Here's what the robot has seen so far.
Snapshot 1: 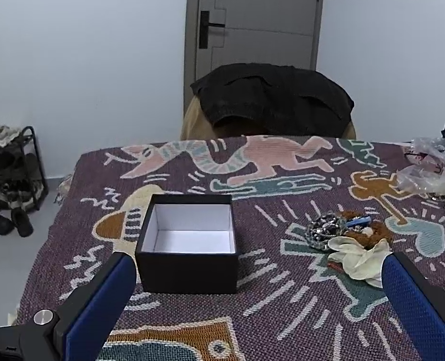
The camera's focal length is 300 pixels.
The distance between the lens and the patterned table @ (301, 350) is 9 inches.
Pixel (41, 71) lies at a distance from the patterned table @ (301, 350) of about 76 inches.
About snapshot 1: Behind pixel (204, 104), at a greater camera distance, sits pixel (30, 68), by 26 inches.
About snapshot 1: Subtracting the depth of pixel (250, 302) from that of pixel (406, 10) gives 27 inches.
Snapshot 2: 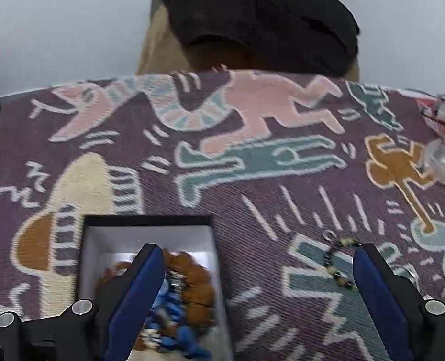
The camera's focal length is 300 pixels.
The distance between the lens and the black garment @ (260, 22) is 23 inches.
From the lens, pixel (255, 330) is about 9 inches away.
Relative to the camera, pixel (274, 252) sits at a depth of 11 inches.
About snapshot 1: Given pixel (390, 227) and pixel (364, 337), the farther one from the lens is pixel (390, 227).
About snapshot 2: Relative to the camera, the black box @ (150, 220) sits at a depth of 9 inches.
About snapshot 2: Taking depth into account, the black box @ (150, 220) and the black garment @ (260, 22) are 21 inches apart.
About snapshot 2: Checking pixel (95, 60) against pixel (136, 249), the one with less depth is pixel (136, 249).
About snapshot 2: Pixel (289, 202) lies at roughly 13 inches from the camera.
